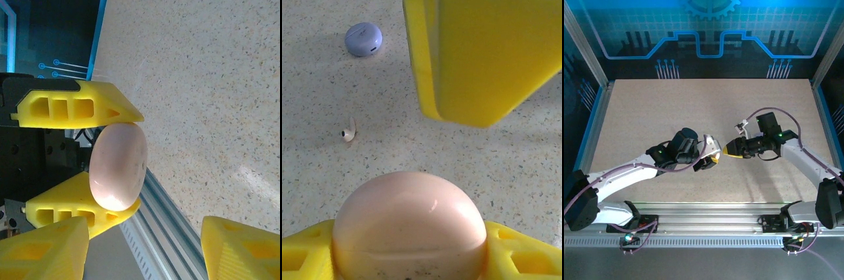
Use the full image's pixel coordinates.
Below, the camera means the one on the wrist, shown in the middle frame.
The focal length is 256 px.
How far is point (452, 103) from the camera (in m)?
0.061
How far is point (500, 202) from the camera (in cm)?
24.1
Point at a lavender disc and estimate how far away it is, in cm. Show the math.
Pixel: (362, 39)
Opposite edges: (345, 39), (382, 39)
Apparent size = 382 - 345 = 37 px
Real size ~ 4.9 cm
Distance = focal length * real size / apparent size = 256 * 4.9 / 37 = 33.9 cm
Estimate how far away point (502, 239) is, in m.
0.073
